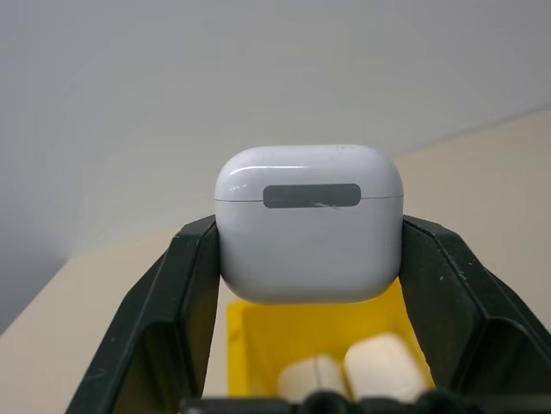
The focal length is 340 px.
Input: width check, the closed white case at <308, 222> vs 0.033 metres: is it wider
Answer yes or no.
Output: Yes.
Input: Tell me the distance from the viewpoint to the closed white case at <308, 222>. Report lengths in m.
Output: 0.086 metres.
